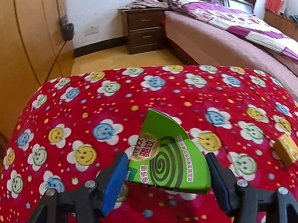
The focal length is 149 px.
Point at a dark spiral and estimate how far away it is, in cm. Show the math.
Pixel: (169, 157)
Edge pixels: (150, 160), (183, 162)
Size in pixels = √((183 − 150)² + (162 − 160)²) = 33 px
Real size ≈ 2.6 cm
Distance from the camera = focal length × real size / size in pixels = 149 × 2.6 / 33 = 11.7 cm
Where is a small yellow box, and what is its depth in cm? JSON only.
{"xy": [286, 152], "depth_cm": 13.9}
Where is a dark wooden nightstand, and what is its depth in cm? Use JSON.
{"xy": [145, 27], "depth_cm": 133.2}
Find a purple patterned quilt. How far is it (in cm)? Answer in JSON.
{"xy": [241, 22], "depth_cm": 119.5}
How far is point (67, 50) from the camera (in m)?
1.12
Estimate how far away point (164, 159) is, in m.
0.12
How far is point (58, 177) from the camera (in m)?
0.12
